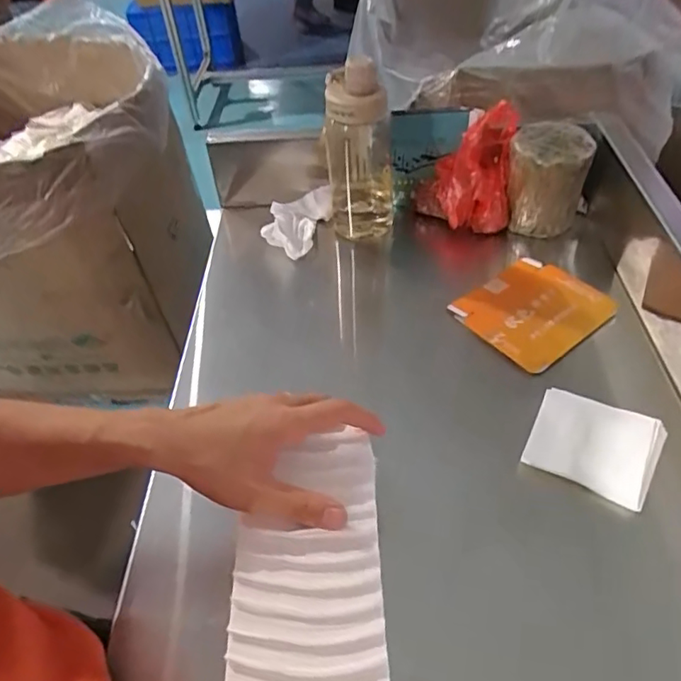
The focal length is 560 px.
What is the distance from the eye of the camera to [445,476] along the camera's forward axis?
526 millimetres

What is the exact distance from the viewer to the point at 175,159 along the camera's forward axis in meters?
1.526

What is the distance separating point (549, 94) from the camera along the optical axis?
2.475 ft

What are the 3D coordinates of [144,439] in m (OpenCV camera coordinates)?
(-0.127, 0.065, 0.363)

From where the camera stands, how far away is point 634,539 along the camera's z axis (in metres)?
0.461

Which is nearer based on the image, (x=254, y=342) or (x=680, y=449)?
(x=680, y=449)

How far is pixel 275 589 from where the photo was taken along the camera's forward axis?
1.159 feet

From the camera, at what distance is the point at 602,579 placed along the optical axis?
0.458m

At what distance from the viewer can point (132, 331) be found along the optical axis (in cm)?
138.3

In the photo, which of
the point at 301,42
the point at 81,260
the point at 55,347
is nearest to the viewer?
the point at 81,260

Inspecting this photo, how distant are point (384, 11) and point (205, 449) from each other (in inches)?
45.61

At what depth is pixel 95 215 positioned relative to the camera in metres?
1.141

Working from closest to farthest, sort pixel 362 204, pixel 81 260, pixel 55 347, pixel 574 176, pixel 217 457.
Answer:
pixel 217 457, pixel 574 176, pixel 362 204, pixel 81 260, pixel 55 347

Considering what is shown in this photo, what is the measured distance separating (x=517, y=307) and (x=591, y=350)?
0.091 m

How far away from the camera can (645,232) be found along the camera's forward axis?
68.9cm

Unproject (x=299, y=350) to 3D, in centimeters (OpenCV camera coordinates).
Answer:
(-5.8, 1.4, 77.8)

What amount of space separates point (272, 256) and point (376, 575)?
1.600ft

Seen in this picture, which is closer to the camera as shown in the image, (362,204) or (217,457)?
(217,457)

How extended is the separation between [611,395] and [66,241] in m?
1.056

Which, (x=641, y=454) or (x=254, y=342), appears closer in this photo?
(x=641, y=454)

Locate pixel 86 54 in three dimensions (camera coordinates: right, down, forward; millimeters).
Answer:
(-678, -763, 1486)

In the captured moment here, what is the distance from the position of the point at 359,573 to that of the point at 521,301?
383mm

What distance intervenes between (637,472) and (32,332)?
126.1 cm
